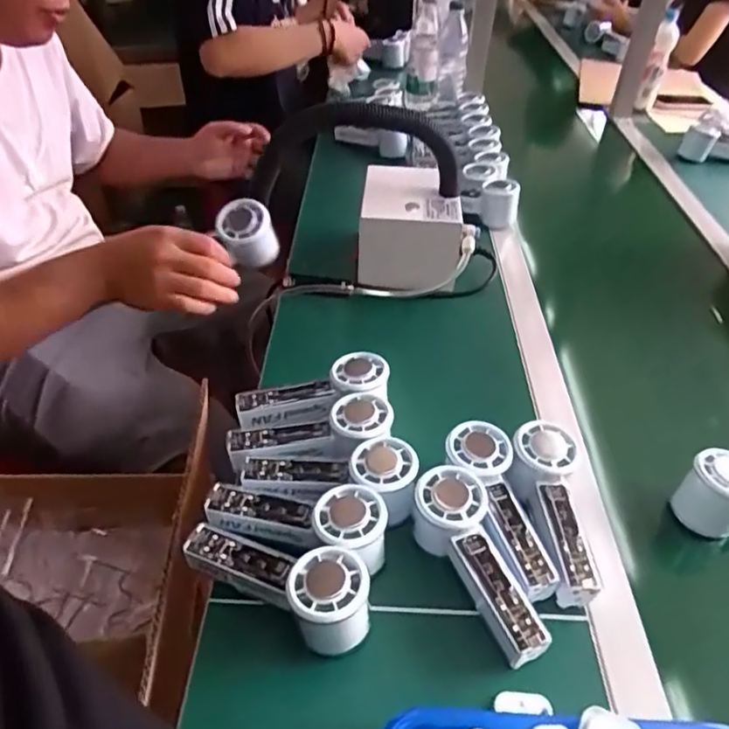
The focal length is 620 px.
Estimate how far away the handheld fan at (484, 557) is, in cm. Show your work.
Opposite edges: (430, 469), (519, 668)
Actual span ≈ 17.3 cm
Span in the image = √((519 − 430)² + (668 − 469)²) = 218 px
Depth = focal length × actual span / span in the image = 620 × 17.3 / 218 = 49.2 cm
